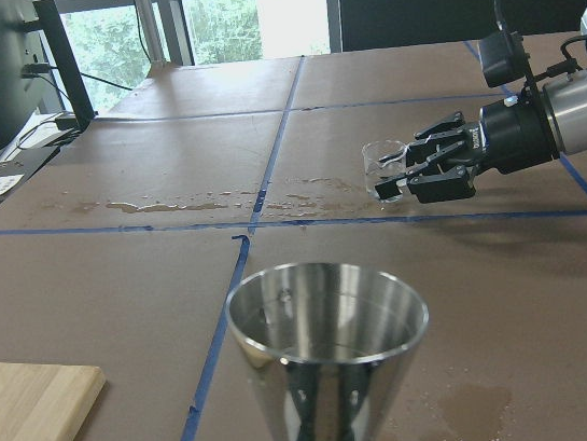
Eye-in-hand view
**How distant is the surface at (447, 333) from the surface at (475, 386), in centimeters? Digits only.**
5.7

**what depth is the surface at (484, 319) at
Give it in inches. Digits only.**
17.3

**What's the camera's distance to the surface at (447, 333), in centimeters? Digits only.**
43.1

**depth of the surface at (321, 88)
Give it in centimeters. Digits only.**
103.8

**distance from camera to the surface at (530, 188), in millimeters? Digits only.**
616

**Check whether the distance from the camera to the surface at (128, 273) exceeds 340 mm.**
Yes

